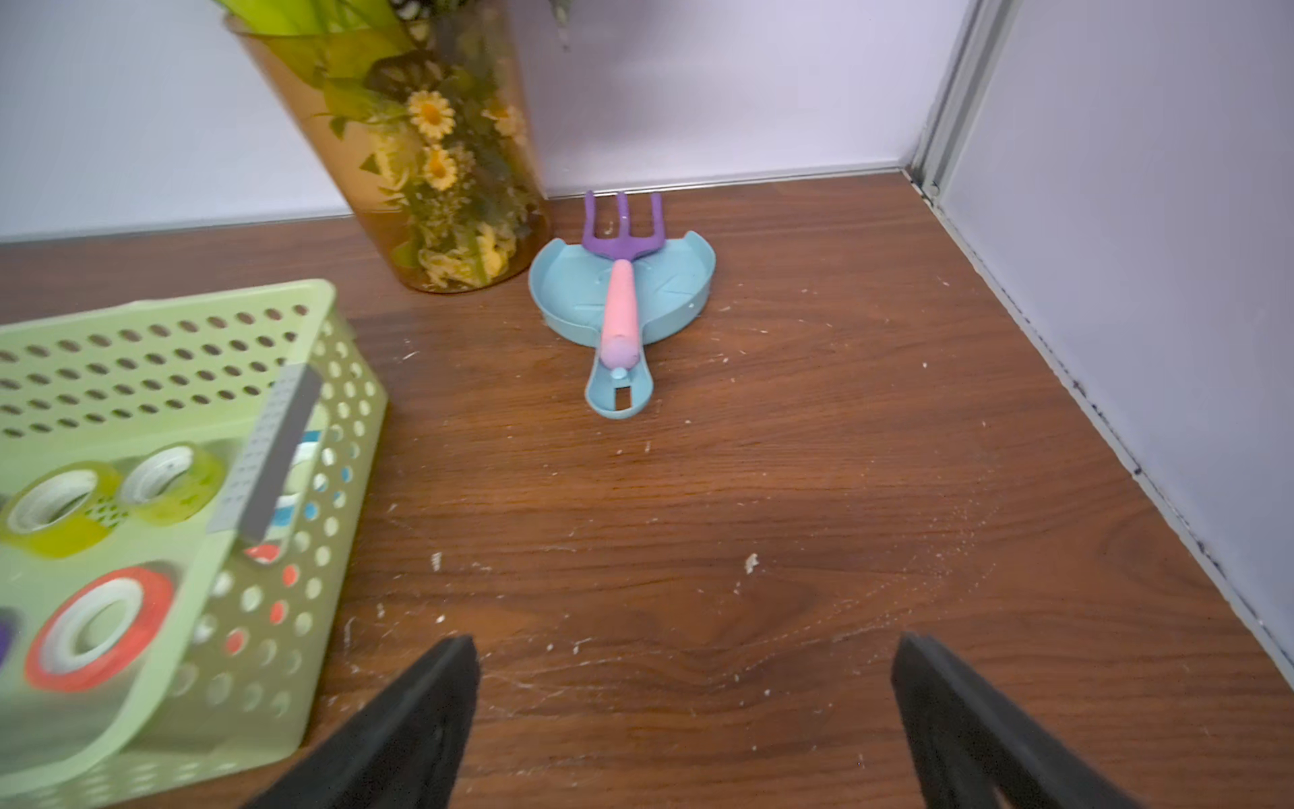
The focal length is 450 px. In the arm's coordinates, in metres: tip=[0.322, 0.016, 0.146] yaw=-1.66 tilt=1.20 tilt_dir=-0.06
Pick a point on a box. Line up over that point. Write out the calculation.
Box: at (354, 405)
Going straight down, the gripper lands at: (684, 759)
Offset right in the image ≈ -0.184 m
Offset up in the image ≈ 0.146 m
Image right, in the arm's axes = (cos(yaw), sin(yaw)) = (cos(-1.66), sin(-1.66)) = (-0.089, -0.996)
Image up, in the arm's axes = (-sin(yaw), cos(yaw)) = (0.996, -0.089)
Move = offset right × image right + offset up × image up = -0.184 × (-0.089, -0.996) + 0.146 × (0.996, -0.089) = (0.162, 0.170) m
New position = tip + move = (0.322, 0.016) + (0.162, 0.170) = (0.484, 0.186) m
Length of the move = √(0.162² + 0.170²) = 0.235 m
Already lined up (within 0.02 m)? 0.235 ≥ 0.02, so no
